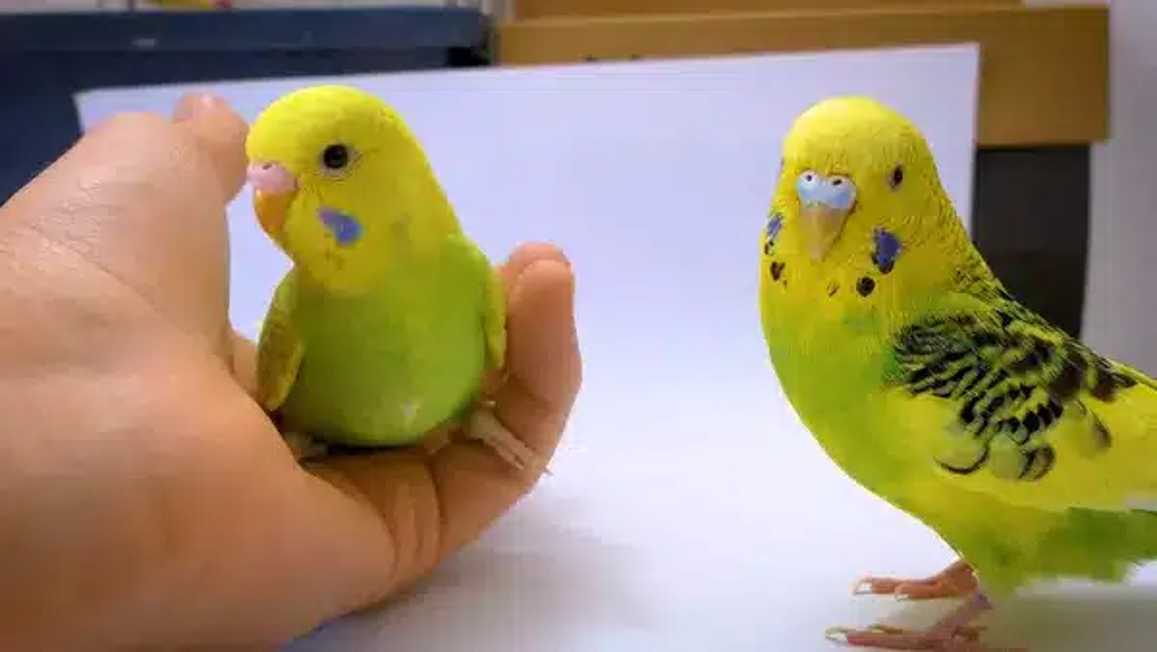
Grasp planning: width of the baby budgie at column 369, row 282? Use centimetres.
4.1

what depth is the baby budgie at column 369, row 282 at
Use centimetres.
32.8

